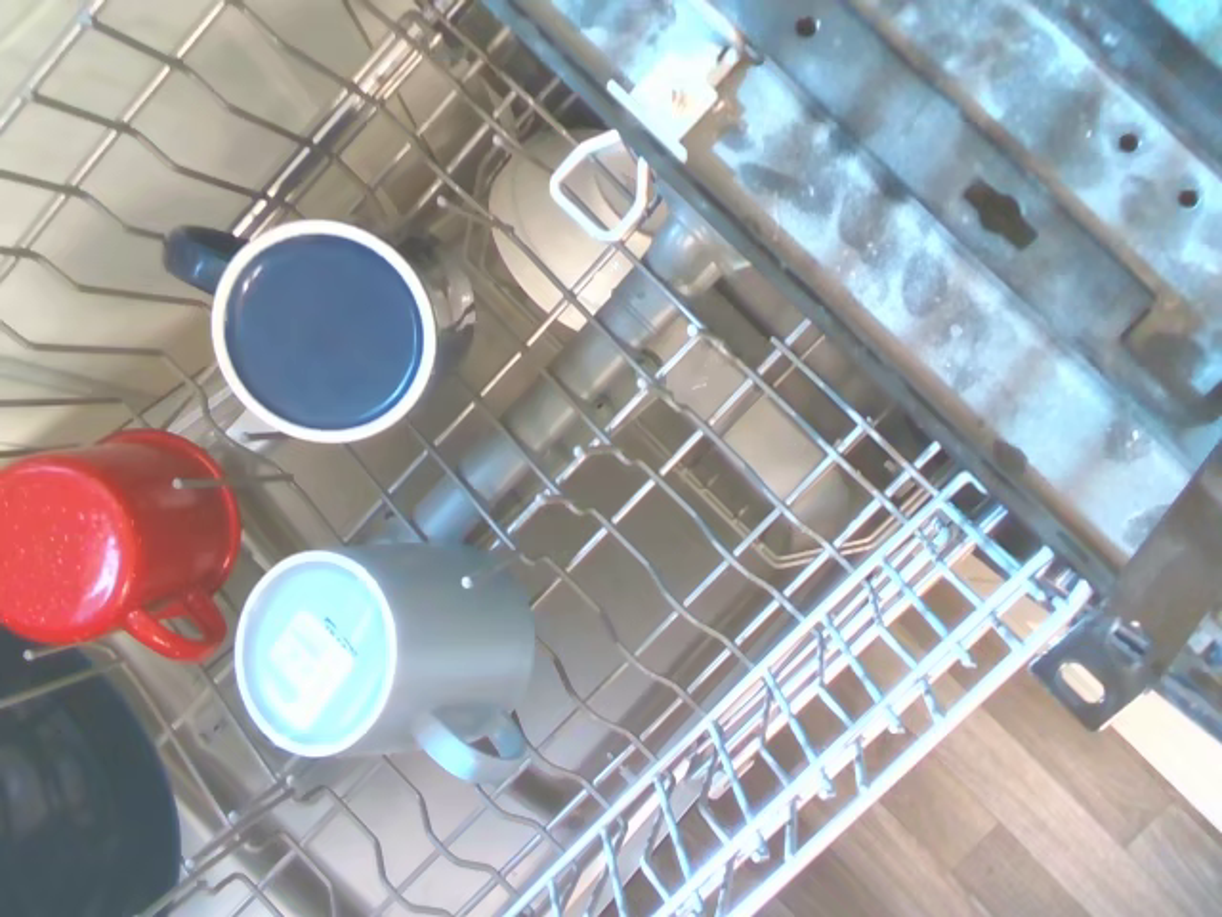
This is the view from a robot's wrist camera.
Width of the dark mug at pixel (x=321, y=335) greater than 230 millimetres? No
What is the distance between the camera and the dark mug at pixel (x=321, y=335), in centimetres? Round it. 44 centimetres
